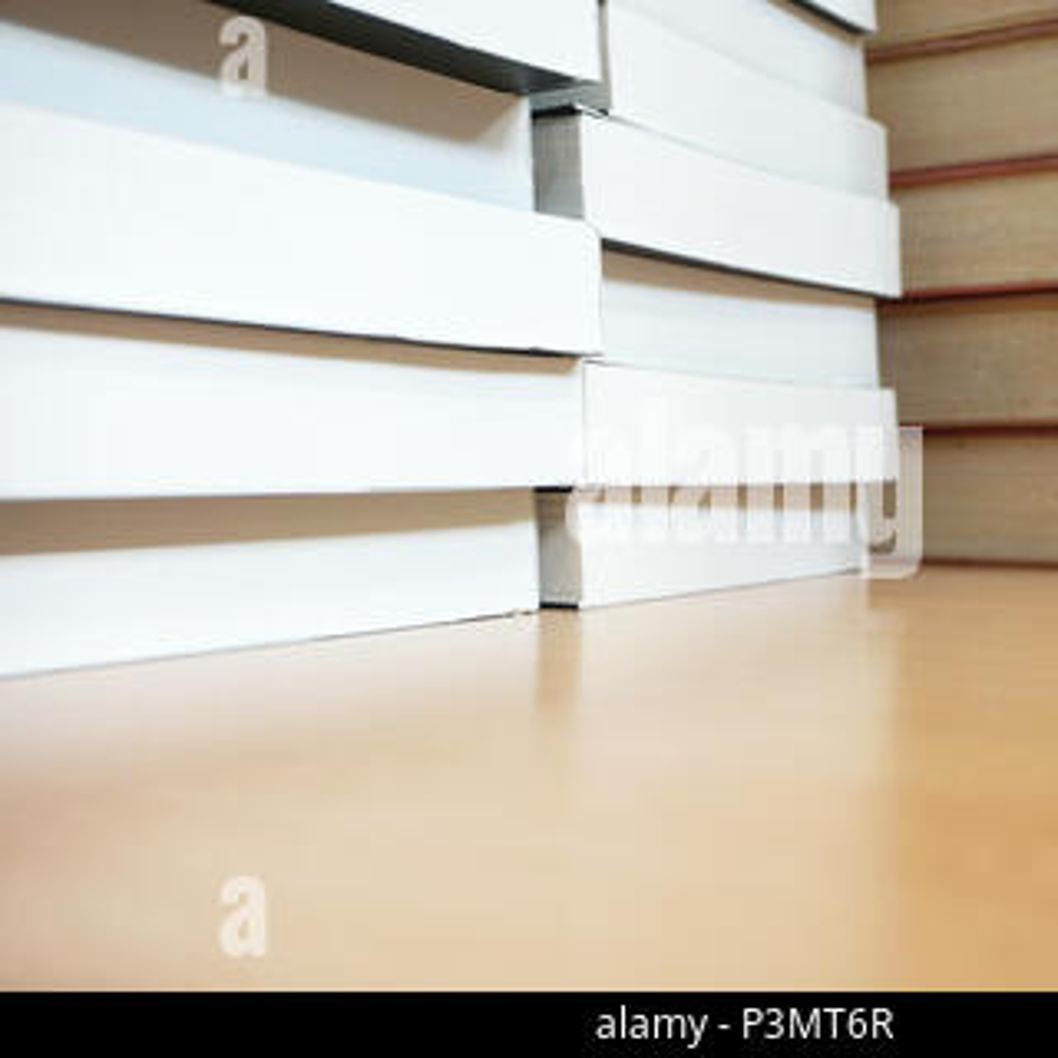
Report the depth value at the white book at <712, 206>.
a: 73.5 centimetres b: 155.5 centimetres c: 696.2 centimetres d: 329.0 centimetres
Answer: a
How far is the point at <262, 200> from me, looking through this camera?
a: 112.2 centimetres b: 58.6 centimetres
Answer: b
Camera distance of the point at <252, 8>?
a: 34.3 centimetres b: 59.7 centimetres
Answer: b
How far back from the lens is the point at <352, 117>?
a: 62.7 centimetres b: 281.0 centimetres c: 132.7 centimetres
Answer: a
Depth estimate for the point at <342, 441>, please.
a: 130.9 centimetres b: 61.4 centimetres
Answer: b
I want to know how far the point at <342, 441> is from the white book at <712, 206>.
a: 28.8 centimetres b: 17.5 centimetres
Answer: b
